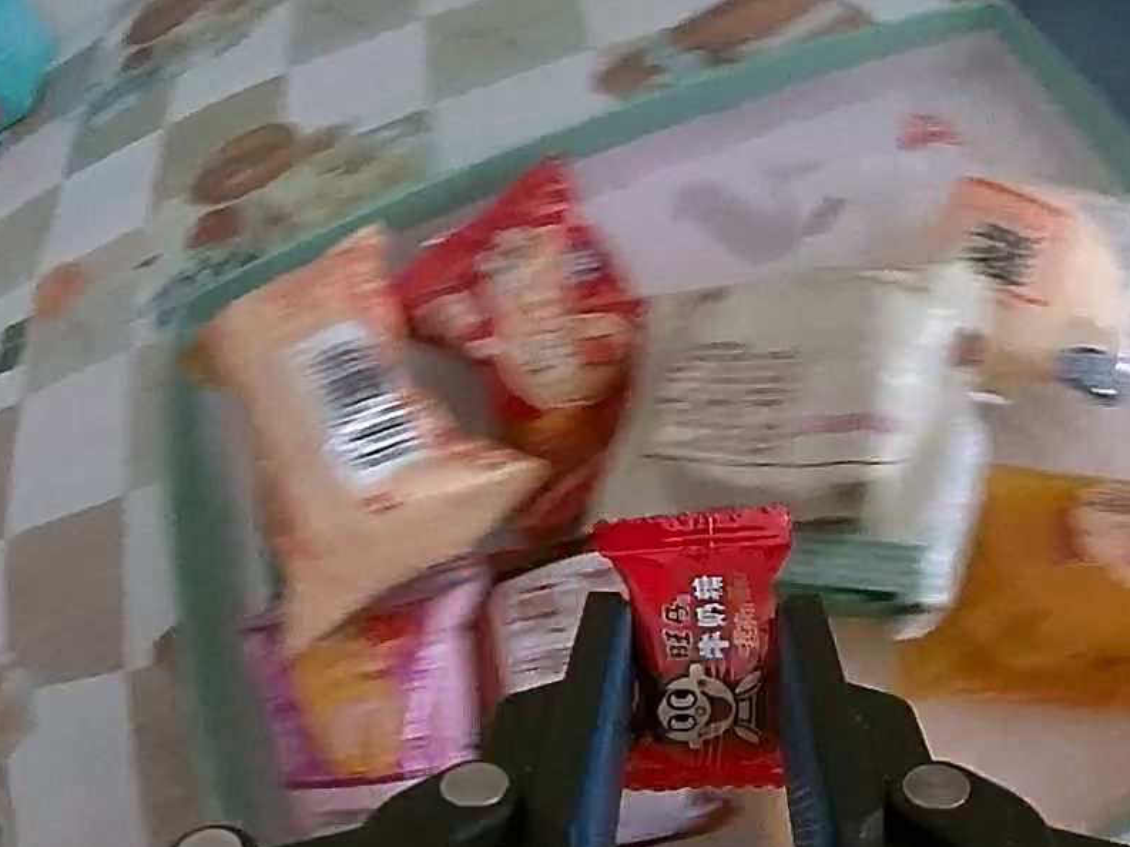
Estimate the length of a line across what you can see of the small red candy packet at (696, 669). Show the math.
Physical span ≈ 3.8 cm
Opposite edges: (691, 512), (701, 786)
Apparent span = sqrt((701 - 691)^2 + (786 - 512)^2) = 274 px
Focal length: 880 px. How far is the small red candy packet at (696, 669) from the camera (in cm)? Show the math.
Depth = focal length * physical span / apparent span = 880 * 3.8 / 274 = 12.2 cm
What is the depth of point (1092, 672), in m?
0.159
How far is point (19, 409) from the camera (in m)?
0.278
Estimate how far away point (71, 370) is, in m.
0.282
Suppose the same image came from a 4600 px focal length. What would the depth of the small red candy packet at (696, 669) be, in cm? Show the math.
Depth = focal length * physical span / apparent span = 4600 * 3.8 / 274 = 63.8 cm
